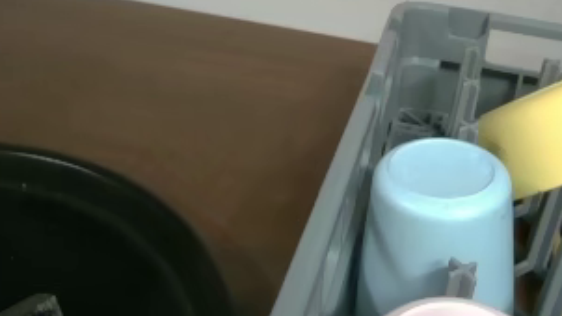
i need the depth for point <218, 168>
16.9 inches

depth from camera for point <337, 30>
24.8 inches

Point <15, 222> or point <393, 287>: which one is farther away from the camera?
point <15, 222>

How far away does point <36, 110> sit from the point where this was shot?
19.1 inches

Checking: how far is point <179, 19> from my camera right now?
25.6 inches

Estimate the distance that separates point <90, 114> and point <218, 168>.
4.8 inches

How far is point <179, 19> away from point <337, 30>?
6.6 inches

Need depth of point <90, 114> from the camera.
19.0 inches

